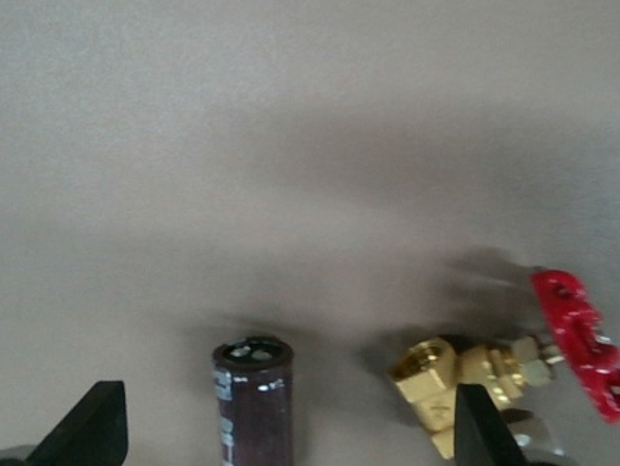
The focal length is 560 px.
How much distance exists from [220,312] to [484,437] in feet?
0.390

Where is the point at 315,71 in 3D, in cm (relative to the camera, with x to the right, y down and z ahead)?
(0.2, -5.8, 19.7)

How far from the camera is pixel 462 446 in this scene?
0.470 ft

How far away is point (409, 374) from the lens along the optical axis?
20.4 cm

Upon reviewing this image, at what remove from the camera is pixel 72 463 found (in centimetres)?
12.4

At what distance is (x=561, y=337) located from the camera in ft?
0.548

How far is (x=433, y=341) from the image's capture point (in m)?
0.205

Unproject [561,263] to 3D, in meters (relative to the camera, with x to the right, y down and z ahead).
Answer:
(0.093, 0.011, 0.204)

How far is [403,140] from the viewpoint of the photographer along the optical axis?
0.653 feet

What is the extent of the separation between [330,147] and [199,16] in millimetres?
66

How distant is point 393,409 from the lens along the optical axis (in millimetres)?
219

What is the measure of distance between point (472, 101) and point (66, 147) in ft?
0.491

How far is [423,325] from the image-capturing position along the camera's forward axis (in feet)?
0.695

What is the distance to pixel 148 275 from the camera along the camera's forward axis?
0.706ft

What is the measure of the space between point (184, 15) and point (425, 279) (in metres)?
0.130

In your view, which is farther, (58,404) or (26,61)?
(58,404)

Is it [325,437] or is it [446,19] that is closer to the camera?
[446,19]

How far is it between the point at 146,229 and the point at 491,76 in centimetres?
13.8

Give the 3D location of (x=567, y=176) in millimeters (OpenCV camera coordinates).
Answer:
(93, -21, 197)

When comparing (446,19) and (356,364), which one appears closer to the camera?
(446,19)

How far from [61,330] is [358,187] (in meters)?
0.128
